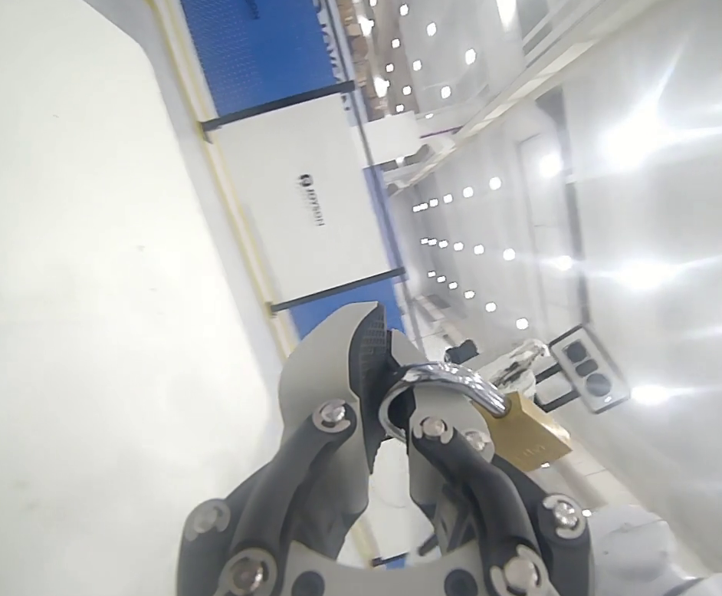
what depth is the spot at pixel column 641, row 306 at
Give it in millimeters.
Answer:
4306
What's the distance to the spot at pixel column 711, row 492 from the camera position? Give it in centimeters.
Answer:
376.4
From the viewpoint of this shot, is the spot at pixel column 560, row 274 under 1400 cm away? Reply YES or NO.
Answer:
YES
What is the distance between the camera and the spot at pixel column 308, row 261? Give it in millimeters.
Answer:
3187
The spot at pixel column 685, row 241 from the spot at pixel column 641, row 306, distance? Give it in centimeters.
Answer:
103.7
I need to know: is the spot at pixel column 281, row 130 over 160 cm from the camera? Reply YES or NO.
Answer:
YES
